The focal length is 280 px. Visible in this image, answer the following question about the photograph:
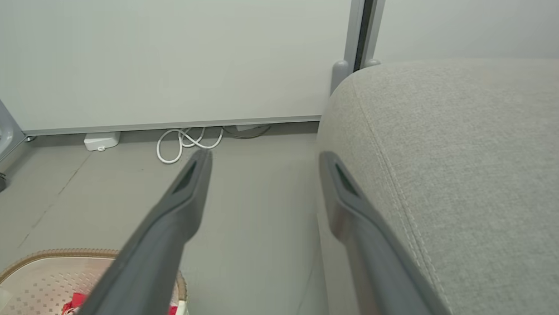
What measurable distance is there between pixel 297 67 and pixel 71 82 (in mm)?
582

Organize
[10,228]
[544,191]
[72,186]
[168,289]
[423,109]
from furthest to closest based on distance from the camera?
[72,186] > [10,228] > [423,109] > [544,191] > [168,289]

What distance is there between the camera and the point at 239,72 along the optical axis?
674 millimetres

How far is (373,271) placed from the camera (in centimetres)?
6.4

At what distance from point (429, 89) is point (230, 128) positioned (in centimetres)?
62.9

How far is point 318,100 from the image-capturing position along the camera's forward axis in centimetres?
74.4

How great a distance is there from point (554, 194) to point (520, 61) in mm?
306

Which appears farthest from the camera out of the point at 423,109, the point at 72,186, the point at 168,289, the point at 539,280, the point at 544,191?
the point at 72,186

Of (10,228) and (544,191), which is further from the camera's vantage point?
(10,228)

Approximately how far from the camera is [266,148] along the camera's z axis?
794 millimetres

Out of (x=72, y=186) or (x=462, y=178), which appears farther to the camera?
(x=72, y=186)

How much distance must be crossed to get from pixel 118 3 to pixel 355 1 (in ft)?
1.687

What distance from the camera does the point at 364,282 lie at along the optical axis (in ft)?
0.221

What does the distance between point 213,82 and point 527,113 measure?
611 mm

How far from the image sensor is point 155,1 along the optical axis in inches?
21.68

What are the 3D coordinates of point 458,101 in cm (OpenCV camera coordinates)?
(19.4, -6.0, 29.6)

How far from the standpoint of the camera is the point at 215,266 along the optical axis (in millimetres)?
534

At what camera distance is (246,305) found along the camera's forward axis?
48.3cm

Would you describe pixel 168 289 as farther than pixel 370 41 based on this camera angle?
No

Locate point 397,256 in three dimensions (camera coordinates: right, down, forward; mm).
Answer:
(28, 23, 66)

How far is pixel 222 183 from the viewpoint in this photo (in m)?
0.695

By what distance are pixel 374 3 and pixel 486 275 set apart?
23.24 inches

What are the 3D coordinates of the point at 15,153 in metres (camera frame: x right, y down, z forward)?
(-0.830, -0.011, 0.791)
